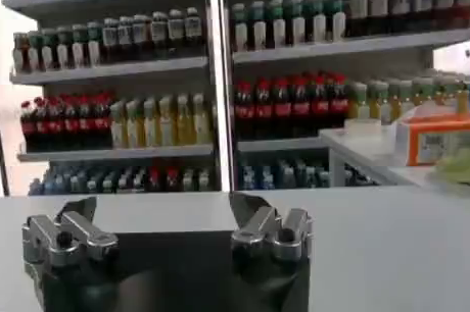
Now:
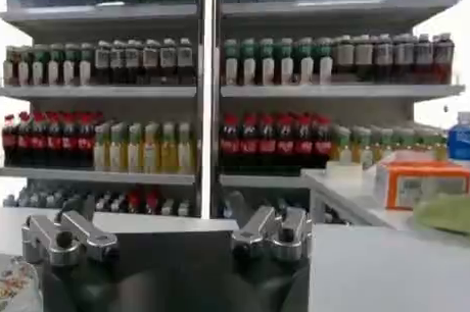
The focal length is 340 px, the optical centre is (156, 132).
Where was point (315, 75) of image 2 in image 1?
[328, 32]
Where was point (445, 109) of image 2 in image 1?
[468, 54]
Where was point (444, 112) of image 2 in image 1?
[467, 57]
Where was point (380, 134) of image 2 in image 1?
[398, 86]
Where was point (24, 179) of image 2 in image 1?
[46, 163]
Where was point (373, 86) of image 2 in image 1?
[389, 37]
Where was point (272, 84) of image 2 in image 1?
[284, 45]
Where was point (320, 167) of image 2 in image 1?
[338, 126]
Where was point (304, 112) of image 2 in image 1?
[319, 71]
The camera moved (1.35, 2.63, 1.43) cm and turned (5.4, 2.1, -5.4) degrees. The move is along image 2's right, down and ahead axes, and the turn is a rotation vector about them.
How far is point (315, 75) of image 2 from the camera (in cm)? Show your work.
In image 1: (328, 32)
Lens distortion: small
With the camera's turn undone = (328, 32) rotated by (-5.4, -2.1, 5.4) degrees = (316, 83)
Disparity in y = 83 - 75 = 8 px, too small to triangulate
Depth by eye ≈ 133.7 cm
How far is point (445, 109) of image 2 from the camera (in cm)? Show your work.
In image 1: (468, 54)
Lens distortion: too large to triangulate
Depth by eye ≈ 148.9 cm
